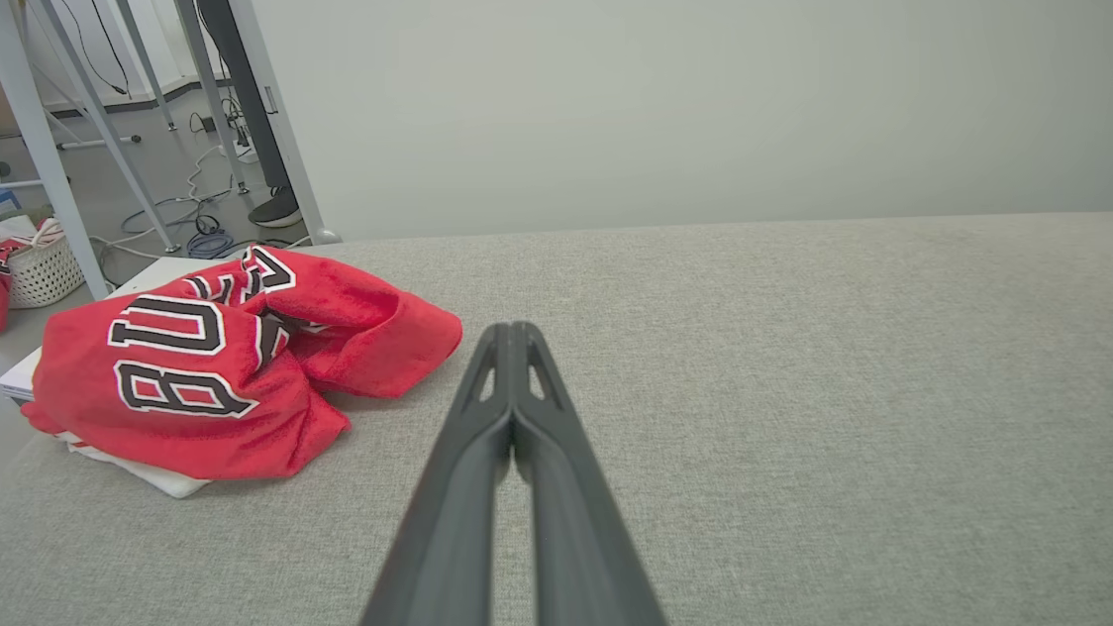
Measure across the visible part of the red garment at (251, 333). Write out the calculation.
Real size ≈ 12.1 cm
Edges: (212, 478), (275, 250)
Apparent size = √((275 - 212)² + (478 - 250)²) = 237 px
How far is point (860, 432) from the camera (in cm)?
24.5
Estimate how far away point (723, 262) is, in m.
0.381
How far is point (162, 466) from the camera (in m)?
0.242
